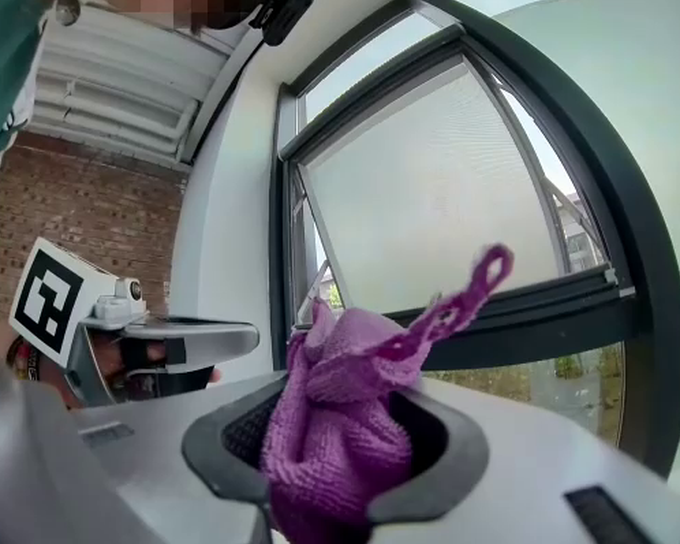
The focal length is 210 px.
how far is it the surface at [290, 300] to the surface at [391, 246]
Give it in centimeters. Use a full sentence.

The estimated distance from the surface at [391, 246] to the surface at [290, 300] is 39.5 cm.

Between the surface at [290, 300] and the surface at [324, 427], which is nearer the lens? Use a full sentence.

Between the surface at [324, 427] and the surface at [290, 300], the lens is nearest to the surface at [324, 427].

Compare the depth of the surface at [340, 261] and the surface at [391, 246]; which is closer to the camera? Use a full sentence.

Of the surface at [340, 261] and the surface at [391, 246], the camera is closer to the surface at [391, 246].

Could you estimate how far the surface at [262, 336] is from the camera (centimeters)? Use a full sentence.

From the lens, the surface at [262, 336] is about 64.6 cm away.

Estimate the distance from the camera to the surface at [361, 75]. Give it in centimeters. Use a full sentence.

In camera coordinates, the surface at [361, 75] has a depth of 77.1 cm.

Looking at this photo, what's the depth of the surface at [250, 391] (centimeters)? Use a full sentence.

The z-distance from the camera to the surface at [250, 391] is 7.7 cm.

